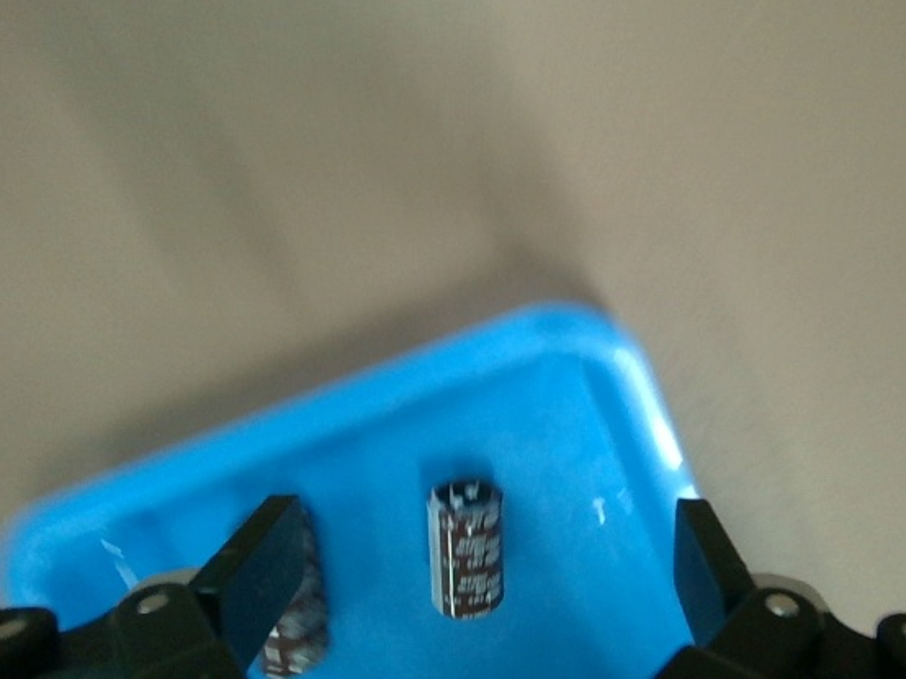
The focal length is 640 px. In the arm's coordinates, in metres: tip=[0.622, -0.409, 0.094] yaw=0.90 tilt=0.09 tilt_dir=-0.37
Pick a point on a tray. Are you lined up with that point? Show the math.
Tray: at (556, 385)
Where the gripper would land: (497, 403)
Error right in the picture ~ 0.024 m
Error up in the picture ~ 0.008 m
Picture right, in the arm's axes = (cos(yaw), sin(yaw)) = (cos(0.90), sin(0.90)) = (0.622, 0.783)
Picture up, in the arm's axes = (-sin(yaw), cos(yaw)) = (-0.783, 0.622)
Move = error right * picture right + error up * picture up = 0.024 * (0.622, 0.783) + 0.008 * (-0.783, 0.622) = (0.009, 0.024) m
Goal = tip + move = (0.622, -0.409) + (0.009, 0.024) = (0.631, -0.385) m
Distance to move = sqrt(0.009**2 + 0.024**2) = 0.026 m
Lined up (within 0.02 m)? 0.026 >= 0.02, so no
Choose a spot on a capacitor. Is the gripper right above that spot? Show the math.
Capacitor: at (468, 548)
Where the gripper would land: (497, 403)
Error right in the picture ~ -0.012 m
Error up in the picture ~ -0.051 m
Picture right, in the arm's axes = (cos(yaw), sin(yaw)) = (cos(0.90), sin(0.90)) = (0.622, 0.783)
Picture up, in the arm's axes = (-sin(yaw), cos(yaw)) = (-0.783, 0.622)
Move = error right * picture right + error up * picture up = -0.012 * (0.622, 0.783) + (-0.051) * (-0.783, 0.622) = (0.032, -0.041) m
Goal = tip + move = (0.622, -0.409) + (0.032, -0.041) = (0.654, -0.450) m
Distance to move = sqrt(0.032**2 + (-0.041)**2) = 0.052 m
Lined up (within 0.02 m)? 0.052 >= 0.02, so no
